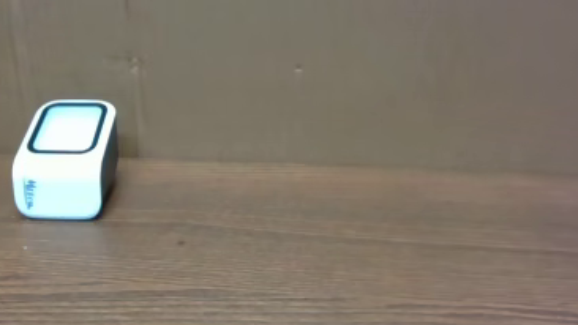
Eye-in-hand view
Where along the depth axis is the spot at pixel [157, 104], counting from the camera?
0.613 meters

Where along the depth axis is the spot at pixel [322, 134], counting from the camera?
0.632 meters

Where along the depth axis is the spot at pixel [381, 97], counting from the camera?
0.615 meters

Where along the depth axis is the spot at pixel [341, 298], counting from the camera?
0.406 meters

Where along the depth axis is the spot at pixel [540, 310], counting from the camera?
0.416 meters

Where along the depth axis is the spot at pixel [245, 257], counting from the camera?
0.448 meters

